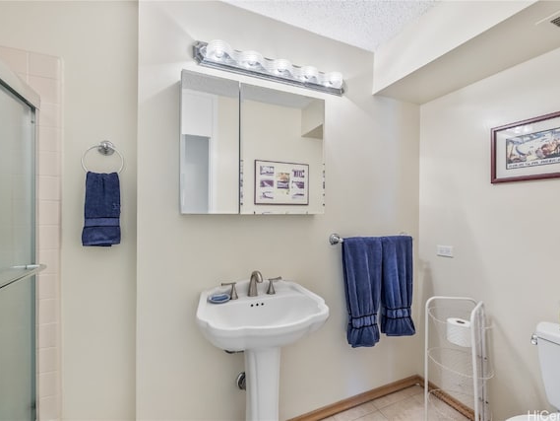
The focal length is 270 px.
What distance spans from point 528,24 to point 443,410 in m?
2.22

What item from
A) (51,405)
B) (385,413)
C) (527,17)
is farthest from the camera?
(385,413)

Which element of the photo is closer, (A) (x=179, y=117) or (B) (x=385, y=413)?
(A) (x=179, y=117)

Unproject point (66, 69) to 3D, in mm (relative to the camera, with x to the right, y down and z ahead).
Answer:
(-1029, -681, 1368)

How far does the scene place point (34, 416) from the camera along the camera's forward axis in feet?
4.30

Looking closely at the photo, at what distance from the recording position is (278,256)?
1.63m

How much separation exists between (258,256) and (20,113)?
125 centimetres

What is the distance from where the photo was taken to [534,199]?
1.39m

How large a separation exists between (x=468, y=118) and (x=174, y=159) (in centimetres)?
183

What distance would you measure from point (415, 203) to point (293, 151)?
3.60 ft

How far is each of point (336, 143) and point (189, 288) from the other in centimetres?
125

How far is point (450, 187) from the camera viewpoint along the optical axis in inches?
72.2

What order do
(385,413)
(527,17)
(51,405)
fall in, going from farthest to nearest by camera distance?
(385,413)
(51,405)
(527,17)

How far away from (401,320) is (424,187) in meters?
0.99

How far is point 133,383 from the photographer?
146 cm

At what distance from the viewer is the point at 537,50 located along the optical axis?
1324 millimetres

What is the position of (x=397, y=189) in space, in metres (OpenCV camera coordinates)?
(0.87, -0.15, 1.98)

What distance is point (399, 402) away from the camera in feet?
6.04

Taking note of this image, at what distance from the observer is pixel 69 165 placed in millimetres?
1374

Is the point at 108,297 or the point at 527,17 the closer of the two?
the point at 527,17

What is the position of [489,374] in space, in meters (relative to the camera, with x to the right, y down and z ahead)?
(1.27, 0.99, 1.58)

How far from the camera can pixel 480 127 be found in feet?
5.40

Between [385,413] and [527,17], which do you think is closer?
[527,17]
